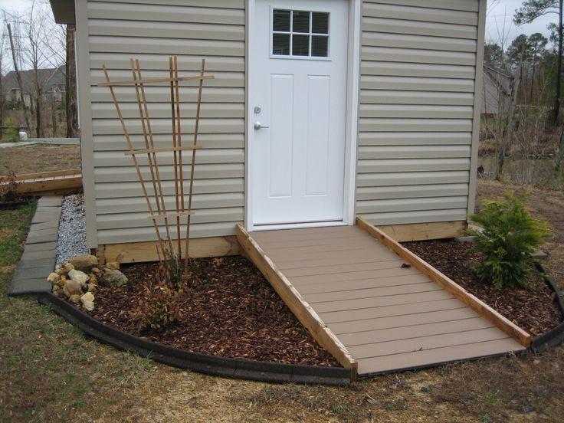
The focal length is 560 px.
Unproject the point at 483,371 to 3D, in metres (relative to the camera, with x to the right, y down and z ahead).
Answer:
(1.21, 0.96, 3.37)

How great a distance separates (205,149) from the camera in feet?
16.5

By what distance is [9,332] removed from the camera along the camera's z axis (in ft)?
12.4

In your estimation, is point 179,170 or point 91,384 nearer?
point 91,384

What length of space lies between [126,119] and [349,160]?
6.89 ft

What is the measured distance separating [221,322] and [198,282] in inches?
30.9

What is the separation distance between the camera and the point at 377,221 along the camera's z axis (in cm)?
569

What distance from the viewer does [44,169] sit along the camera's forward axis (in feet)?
34.8

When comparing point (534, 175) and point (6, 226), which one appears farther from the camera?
point (534, 175)

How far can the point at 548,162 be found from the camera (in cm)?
1462

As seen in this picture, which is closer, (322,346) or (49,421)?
(49,421)

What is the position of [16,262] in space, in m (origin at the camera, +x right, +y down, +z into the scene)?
(-2.52, 0.48, 5.34)

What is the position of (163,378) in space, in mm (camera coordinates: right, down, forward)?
(-685, 968, 3260)

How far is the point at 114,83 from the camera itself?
14.1 feet

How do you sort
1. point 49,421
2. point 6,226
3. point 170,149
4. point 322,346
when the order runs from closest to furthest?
point 49,421
point 322,346
point 170,149
point 6,226

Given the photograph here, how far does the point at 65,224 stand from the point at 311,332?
3970mm

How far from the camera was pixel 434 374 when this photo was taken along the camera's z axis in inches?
132

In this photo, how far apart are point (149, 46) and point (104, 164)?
107cm

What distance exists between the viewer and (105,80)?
4660mm

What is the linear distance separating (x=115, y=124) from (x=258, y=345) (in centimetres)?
234

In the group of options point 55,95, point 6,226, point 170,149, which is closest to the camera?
point 170,149

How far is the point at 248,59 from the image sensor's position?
4996mm

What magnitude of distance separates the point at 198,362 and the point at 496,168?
11.2 metres
